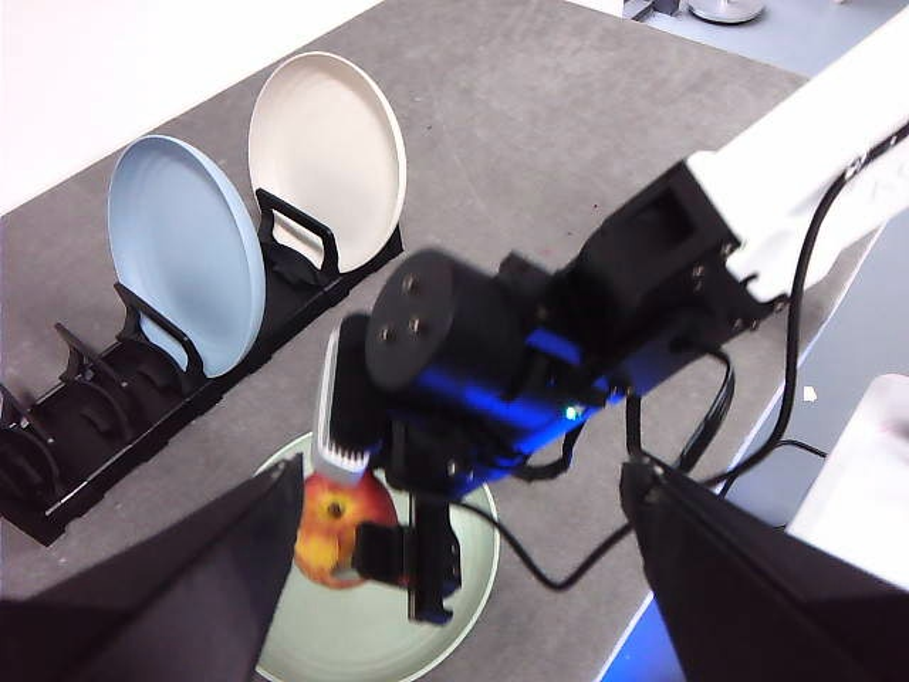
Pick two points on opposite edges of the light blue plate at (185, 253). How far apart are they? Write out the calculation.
Physical size ≈ 19.9 cm
Edges: (156, 135), (217, 377)
Size in pixels = √((217 - 156)² + (377 - 135)²) = 250 px
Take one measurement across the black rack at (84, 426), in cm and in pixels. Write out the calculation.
Physical size ≈ 11.6 cm
Edges: (133, 291), (221, 397)
Size in pixels = √((221 - 133)² + (397 - 291)²) = 138 px
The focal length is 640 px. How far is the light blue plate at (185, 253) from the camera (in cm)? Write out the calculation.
Depth = focal length × physical size / size in pixels = 640 × 19.9 / 250 = 50.9 cm
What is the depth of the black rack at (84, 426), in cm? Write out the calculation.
Depth = focal length × physical size / size in pixels = 640 × 11.6 / 138 = 53.8 cm
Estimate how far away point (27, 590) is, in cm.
47.7
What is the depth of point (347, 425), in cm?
27.3
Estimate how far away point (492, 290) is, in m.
0.245
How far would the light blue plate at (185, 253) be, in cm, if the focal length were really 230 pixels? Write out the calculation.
Depth = focal length × physical size / size in pixels = 230 × 19.9 / 250 = 18.3 cm
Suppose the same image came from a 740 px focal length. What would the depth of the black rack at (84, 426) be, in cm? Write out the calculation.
Depth = focal length × physical size / size in pixels = 740 × 11.6 / 138 = 62.2 cm
